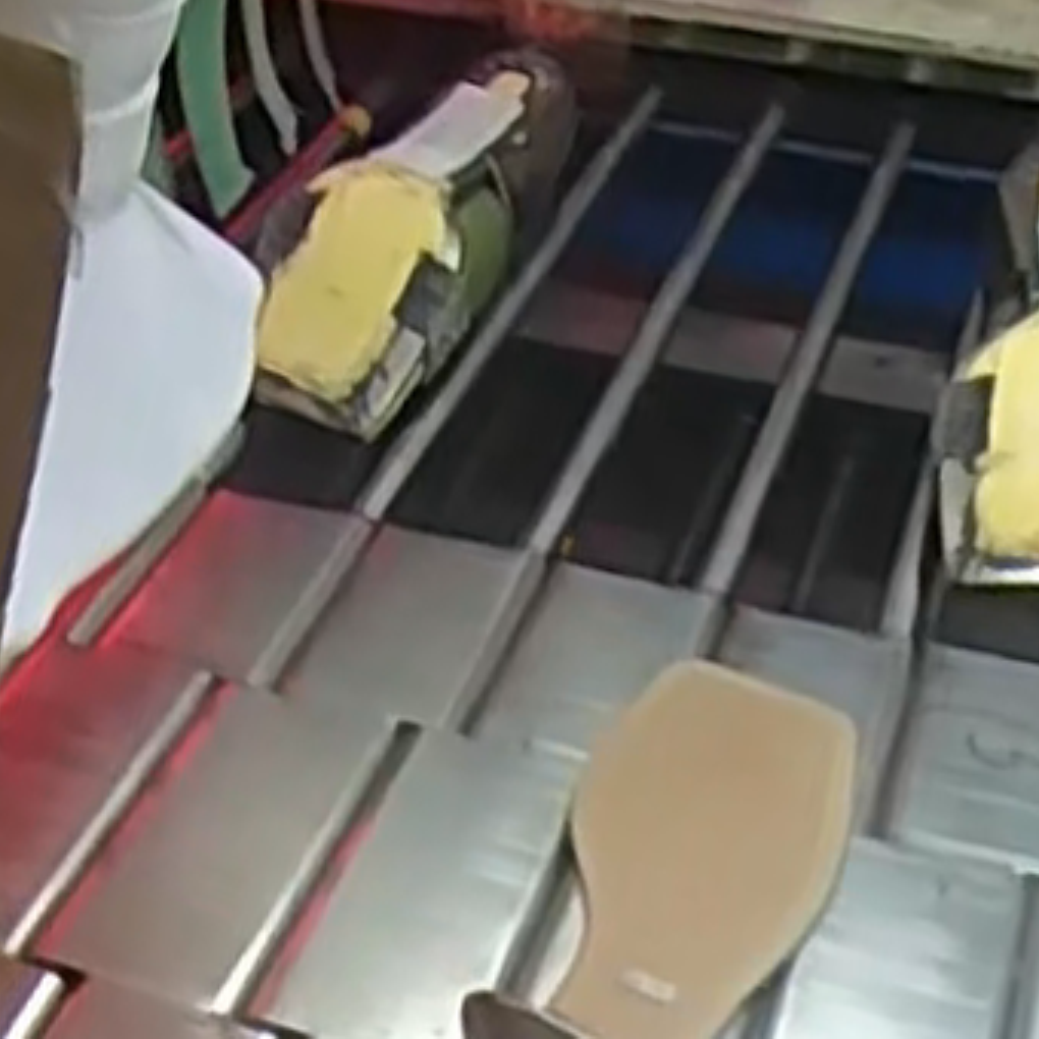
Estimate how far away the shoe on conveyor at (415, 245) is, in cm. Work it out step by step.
Edges: (538, 47), (268, 405)
Actual span ≈ 18.3 cm
Apparent span = √((538 - 268)² + (405 - 47)²) = 448 px
Focal length ≈ 2040 px
Depth = focal length · actual span / apparent span = 2040 · 18.3 / 448 = 83.3 cm
